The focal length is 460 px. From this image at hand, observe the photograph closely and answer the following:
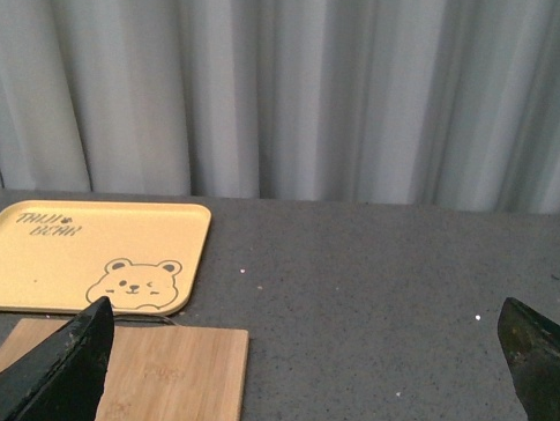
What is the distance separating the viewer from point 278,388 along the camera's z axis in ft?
1.38

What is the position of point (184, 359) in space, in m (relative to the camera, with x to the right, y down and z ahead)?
(-0.089, 0.137, 0.422)

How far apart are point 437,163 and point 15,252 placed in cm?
62.7

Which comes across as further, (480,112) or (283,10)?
(480,112)

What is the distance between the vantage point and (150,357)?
423 millimetres

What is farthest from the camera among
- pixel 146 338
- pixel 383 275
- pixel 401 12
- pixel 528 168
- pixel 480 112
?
pixel 528 168

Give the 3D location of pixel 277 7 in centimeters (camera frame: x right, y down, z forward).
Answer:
(-0.3, -27.9, 62.7)

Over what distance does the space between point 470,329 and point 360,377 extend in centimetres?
14.1

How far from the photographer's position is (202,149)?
0.72m

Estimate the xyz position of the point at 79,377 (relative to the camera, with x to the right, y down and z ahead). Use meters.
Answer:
(-0.036, 0.030, 0.082)

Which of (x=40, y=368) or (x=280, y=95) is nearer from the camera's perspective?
(x=40, y=368)

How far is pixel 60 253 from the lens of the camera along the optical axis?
1.928 feet

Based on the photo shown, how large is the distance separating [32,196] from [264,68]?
42.2 cm

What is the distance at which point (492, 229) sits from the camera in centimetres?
66.0

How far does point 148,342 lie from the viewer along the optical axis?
0.44 m

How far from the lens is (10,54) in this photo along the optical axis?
1.941 feet

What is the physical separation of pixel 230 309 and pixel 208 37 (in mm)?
364

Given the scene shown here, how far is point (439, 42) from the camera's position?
1.991 ft

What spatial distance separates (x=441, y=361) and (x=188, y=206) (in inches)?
15.73

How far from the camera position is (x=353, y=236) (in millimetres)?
639

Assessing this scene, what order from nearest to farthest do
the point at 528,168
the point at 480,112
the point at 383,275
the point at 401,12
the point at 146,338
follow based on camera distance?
the point at 146,338
the point at 383,275
the point at 401,12
the point at 480,112
the point at 528,168

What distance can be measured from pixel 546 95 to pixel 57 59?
69.3 cm

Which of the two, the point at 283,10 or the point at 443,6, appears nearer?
the point at 443,6
